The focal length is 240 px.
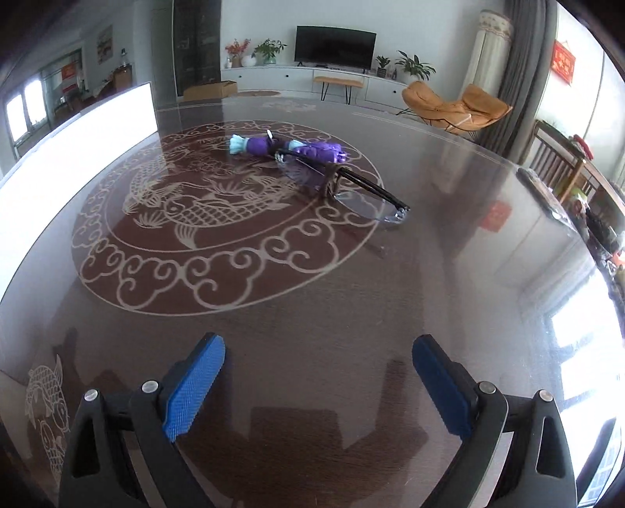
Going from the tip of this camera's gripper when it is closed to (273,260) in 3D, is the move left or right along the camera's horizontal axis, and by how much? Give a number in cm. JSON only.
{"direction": "left", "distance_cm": 2.9}

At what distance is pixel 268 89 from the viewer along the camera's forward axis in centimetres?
225.3

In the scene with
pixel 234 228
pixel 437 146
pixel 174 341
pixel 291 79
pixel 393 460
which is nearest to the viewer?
pixel 393 460

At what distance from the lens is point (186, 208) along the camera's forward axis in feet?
0.607

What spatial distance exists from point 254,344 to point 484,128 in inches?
112.17

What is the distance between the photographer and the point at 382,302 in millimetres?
144

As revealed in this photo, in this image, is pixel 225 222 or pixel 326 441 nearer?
pixel 326 441

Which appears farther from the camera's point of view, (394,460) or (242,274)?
(242,274)

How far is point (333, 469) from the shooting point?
8.5cm

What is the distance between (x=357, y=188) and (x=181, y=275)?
171mm

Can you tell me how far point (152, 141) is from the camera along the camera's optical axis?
28.9cm

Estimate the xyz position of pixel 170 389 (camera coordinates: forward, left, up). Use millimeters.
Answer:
(64, 50, -42)

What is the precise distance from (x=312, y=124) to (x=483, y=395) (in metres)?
0.381

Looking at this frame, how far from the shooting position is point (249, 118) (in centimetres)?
33.9

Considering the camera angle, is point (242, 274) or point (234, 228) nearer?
point (242, 274)

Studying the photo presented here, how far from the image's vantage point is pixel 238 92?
228.7 centimetres

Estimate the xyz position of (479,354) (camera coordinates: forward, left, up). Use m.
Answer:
(0.124, -0.107, -0.056)

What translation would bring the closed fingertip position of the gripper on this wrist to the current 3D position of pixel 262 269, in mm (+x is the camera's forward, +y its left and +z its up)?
(23, 36, 36)

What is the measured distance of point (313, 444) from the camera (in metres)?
0.092

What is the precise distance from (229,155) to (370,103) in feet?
8.702

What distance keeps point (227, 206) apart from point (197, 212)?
27mm

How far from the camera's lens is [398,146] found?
30.6cm

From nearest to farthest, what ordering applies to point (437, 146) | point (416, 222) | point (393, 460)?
point (393, 460), point (416, 222), point (437, 146)

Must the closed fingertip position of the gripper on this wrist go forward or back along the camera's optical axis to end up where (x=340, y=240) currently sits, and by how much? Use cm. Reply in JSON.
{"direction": "forward", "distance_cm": 4.5}

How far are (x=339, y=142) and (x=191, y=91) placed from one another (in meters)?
3.106

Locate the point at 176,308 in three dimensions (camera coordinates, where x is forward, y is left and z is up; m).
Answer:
(0.129, 0.085, -0.024)

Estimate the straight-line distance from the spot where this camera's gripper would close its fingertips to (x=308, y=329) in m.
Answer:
0.006
